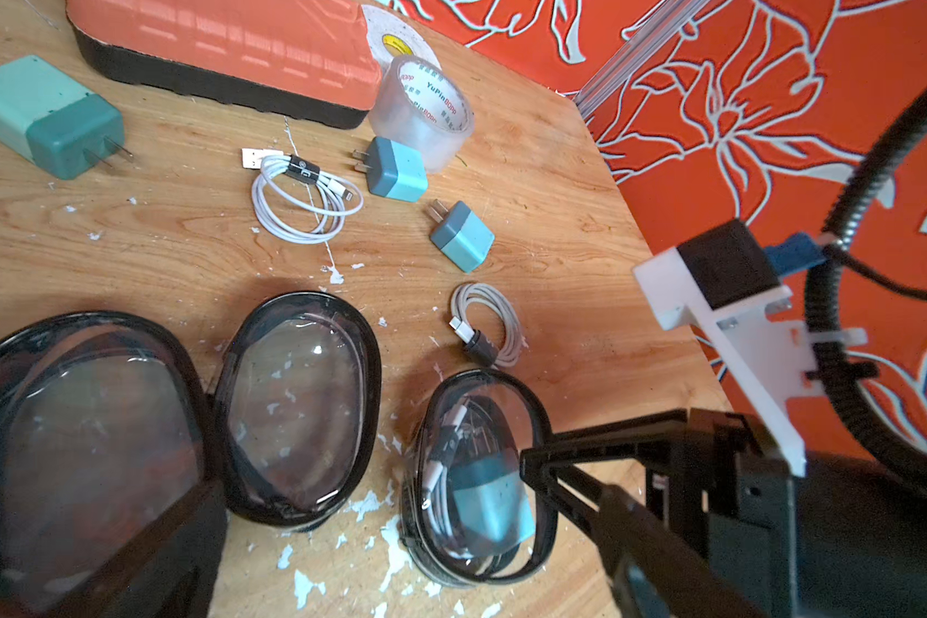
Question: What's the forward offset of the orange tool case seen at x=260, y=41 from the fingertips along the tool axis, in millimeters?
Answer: 212 millimeters

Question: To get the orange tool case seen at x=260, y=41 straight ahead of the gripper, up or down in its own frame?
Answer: up

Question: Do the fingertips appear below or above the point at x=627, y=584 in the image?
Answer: above

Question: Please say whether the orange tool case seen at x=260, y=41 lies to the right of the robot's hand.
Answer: no

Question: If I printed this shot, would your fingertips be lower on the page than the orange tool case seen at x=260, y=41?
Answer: yes

